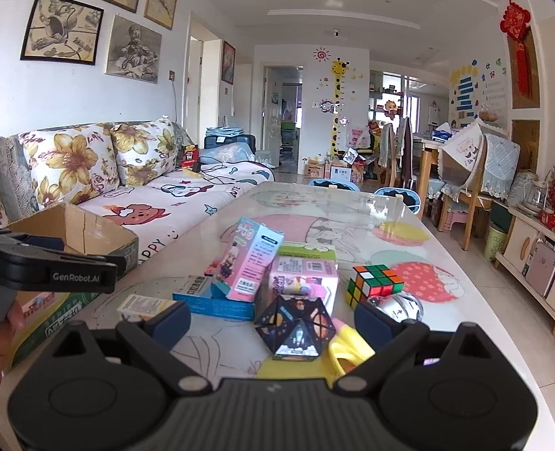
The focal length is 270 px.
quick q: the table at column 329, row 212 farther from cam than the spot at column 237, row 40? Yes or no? No.
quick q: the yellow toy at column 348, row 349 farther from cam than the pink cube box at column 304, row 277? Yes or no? No.
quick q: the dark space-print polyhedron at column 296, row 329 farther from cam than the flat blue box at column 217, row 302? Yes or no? No.
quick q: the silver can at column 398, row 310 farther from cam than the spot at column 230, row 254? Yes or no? No.
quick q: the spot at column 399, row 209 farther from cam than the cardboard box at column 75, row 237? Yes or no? Yes.
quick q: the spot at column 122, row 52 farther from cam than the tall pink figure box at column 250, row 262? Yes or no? Yes.
